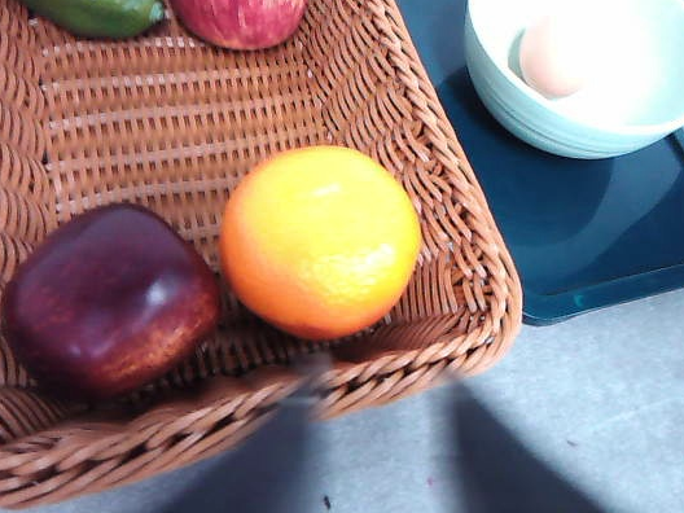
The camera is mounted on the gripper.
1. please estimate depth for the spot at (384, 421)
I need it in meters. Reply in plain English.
Looking through the camera, the spot at (384, 421) is about 0.249 m away.
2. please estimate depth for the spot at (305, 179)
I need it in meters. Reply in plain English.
Looking through the camera, the spot at (305, 179) is about 0.217 m away.
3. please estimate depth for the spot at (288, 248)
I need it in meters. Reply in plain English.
Looking through the camera, the spot at (288, 248) is about 0.206 m away.
